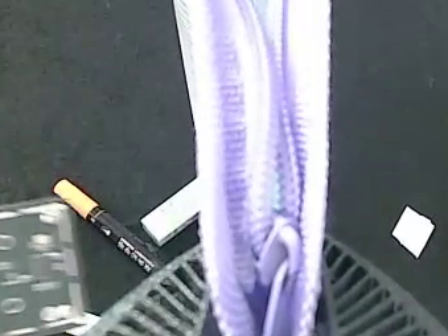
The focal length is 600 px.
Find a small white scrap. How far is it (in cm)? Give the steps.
Location: (414, 232)
Opposite edges: (396, 223), (429, 241)
Apparent span = sqrt((429 - 396)^2 + (241 - 223)^2) = 38 px
Real span ≈ 2.2 cm
Depth = focal length * real span / apparent span = 600 * 2.2 / 38 = 34.7 cm
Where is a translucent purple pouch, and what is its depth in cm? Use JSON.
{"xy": [250, 32], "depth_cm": 10.5}
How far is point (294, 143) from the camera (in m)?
0.110
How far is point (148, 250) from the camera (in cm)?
32.7
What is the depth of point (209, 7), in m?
0.098
